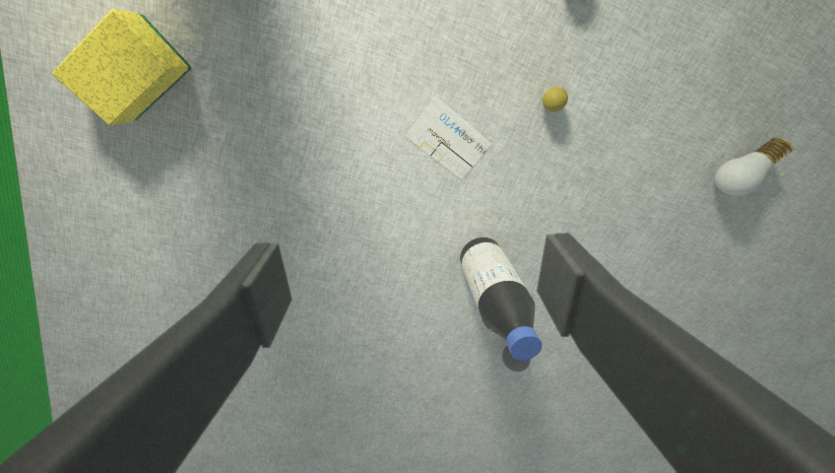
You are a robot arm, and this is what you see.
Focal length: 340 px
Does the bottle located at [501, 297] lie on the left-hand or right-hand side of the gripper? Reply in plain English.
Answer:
To bring the tool in line with the bottle located at [501, 297], nudge it right.
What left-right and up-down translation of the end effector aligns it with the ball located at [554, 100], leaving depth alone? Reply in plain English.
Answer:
Lining up the fingers on the ball located at [554, 100] means moving them 15.3 cm to the right and 2.1 cm up.
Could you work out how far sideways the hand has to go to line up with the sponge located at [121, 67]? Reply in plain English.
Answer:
The lateral shift required before the jaws line up with the sponge located at [121, 67] is 25.2 cm to the left.
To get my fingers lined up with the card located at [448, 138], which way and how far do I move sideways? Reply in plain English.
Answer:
In the left-right direction, the card located at [448, 138] is displaced from the claw by 4.5 cm to the right.
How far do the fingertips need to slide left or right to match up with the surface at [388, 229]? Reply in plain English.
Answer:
The horizontal offset in the image from the tool tip to the surface at [388, 229] is 2.8 cm to the left.
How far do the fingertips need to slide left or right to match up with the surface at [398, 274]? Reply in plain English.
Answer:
For the fingers to line up with the surface at [398, 274], the hand should shift 1.7 cm to the left.
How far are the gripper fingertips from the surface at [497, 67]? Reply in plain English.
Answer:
The straight-line distance between the gripper tips and the surface at [497, 67] is 32.3 cm.
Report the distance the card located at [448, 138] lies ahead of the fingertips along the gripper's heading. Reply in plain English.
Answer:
The card located at [448, 138] lies ahead of the gripper tips, along the gripper axis, by 30.0 cm.
